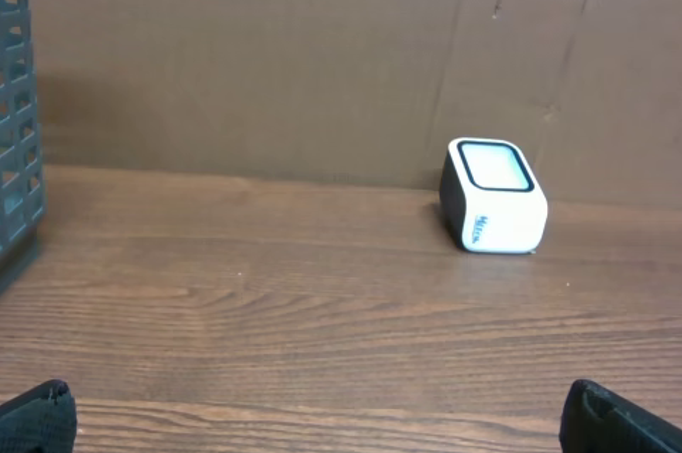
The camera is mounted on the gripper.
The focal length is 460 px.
Input: With the gripper at the image centre, which of its sides is less likely to bump the scanner, right or left?
Output: left
Input: Quick one, camera's view: which side of the scanner is farther from the gripper, left or right?
Output: right
